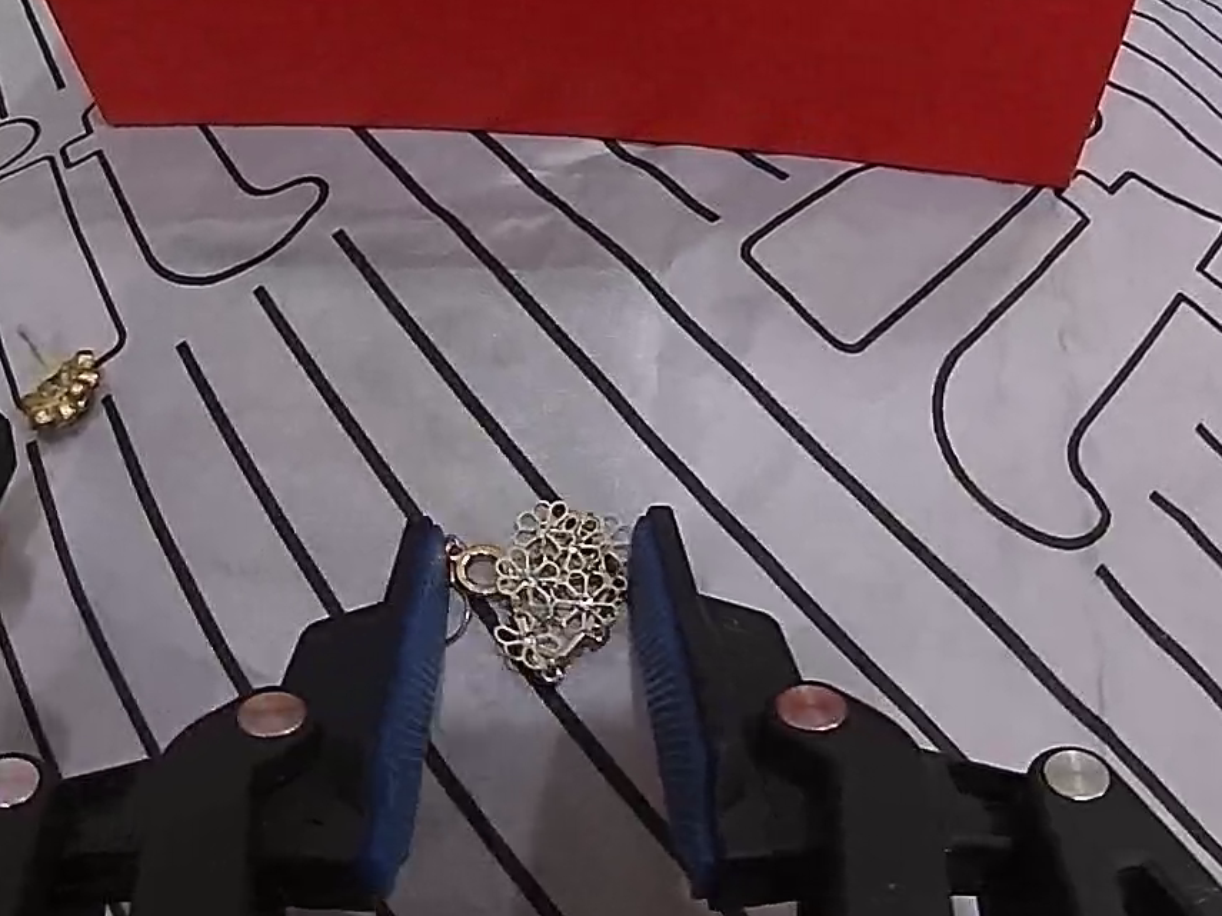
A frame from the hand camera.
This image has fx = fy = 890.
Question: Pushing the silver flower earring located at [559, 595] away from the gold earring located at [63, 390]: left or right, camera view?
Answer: right

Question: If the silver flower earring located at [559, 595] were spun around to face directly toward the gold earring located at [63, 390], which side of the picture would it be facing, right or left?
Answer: left

